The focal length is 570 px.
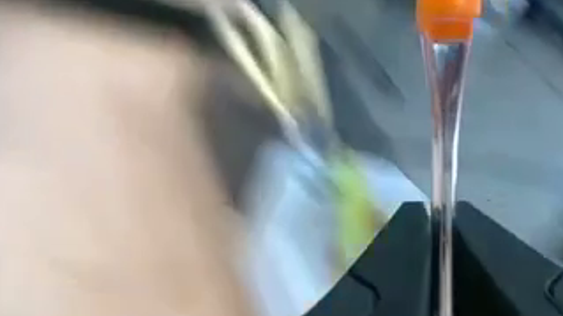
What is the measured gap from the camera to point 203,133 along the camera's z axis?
526mm

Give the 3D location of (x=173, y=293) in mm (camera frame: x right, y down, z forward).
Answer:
(-67, 86, 387)

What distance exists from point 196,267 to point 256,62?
0.684 feet

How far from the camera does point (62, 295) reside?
35.4 cm

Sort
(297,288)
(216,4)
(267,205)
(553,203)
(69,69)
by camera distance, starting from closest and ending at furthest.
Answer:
(297,288) → (267,205) → (69,69) → (216,4) → (553,203)

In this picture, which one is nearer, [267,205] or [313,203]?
[267,205]

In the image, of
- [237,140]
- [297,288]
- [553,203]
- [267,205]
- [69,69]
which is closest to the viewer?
[297,288]

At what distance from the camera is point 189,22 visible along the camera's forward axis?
651 millimetres

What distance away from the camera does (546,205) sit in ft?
9.564

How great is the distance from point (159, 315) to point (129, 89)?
23.5 centimetres

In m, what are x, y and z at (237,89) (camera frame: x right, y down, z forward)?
(-0.036, -0.060, 0.507)

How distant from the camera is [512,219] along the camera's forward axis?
261.4cm

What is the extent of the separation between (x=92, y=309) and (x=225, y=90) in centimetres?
22.3

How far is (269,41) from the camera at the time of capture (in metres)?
0.537

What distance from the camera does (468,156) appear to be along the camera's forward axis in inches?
115.93

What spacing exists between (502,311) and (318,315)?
0.073ft

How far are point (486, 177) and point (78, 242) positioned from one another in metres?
2.728

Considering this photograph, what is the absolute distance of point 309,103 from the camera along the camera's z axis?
1.776 ft

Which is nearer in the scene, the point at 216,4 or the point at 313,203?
the point at 313,203

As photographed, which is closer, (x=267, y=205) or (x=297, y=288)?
(x=297, y=288)

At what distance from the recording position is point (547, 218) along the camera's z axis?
9.231 feet

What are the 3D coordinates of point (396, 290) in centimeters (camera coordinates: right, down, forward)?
(1.4, 1.6, 6.9)
